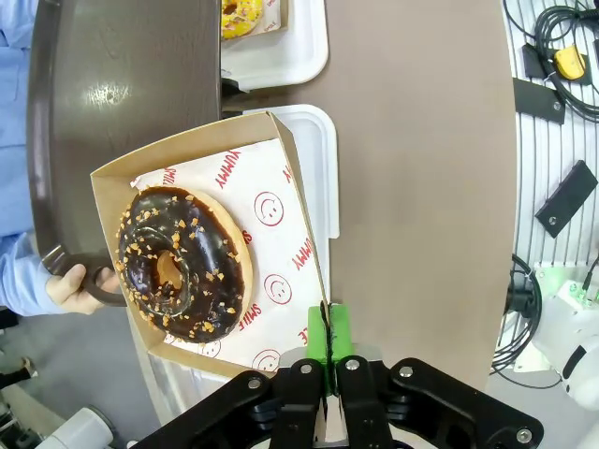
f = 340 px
Q: Now find how far pixel x=465, y=430 is from pixel x=285, y=29. Give it in mm.
A: about 492 millimeters
Q: How far does pixel x=476, y=284 lie from the point of view of this shot in mm?
A: about 454 millimeters
Q: What distance is pixel x=309, y=373 from the camera at in mm?
A: about 103 millimeters
Q: Is pixel x=62, y=340 at a shallower depth than pixel x=468, y=426?
A: no
Q: Distance of pixel x=476, y=284 relative to pixel x=468, y=426 in mm?
A: about 445 millimeters
